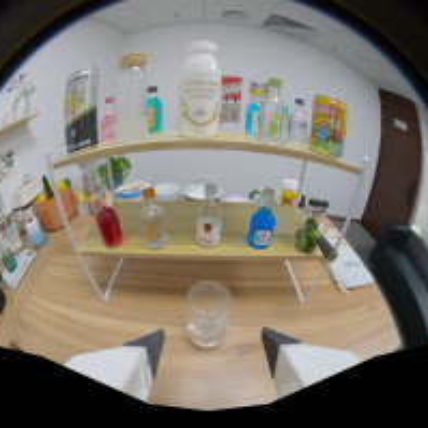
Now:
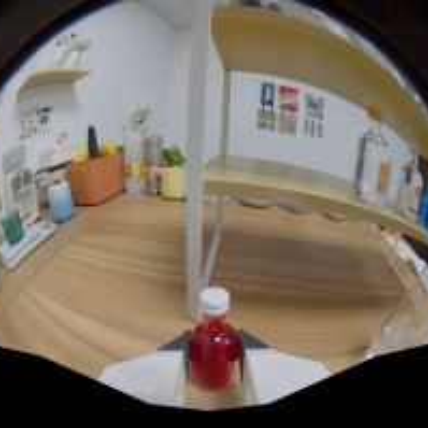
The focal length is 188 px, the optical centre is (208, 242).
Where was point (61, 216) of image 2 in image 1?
[37, 243]
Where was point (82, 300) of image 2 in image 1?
[59, 297]
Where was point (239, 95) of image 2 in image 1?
hidden
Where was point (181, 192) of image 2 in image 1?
hidden
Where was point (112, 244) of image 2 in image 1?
[70, 261]
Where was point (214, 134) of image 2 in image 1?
hidden
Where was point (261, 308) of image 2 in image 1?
[138, 294]
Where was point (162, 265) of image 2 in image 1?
[95, 272]
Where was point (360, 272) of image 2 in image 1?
[230, 266]
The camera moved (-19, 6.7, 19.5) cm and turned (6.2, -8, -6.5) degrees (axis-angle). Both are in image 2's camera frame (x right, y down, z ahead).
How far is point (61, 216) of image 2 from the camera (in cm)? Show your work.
Match in image 1: (37, 243)
Lens distortion: too large to triangulate
Estimated depth ≈ 39.9 cm
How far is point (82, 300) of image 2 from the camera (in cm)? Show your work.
Match in image 1: (59, 297)
Lens distortion: too large to triangulate
Estimated depth ≈ 20.9 cm
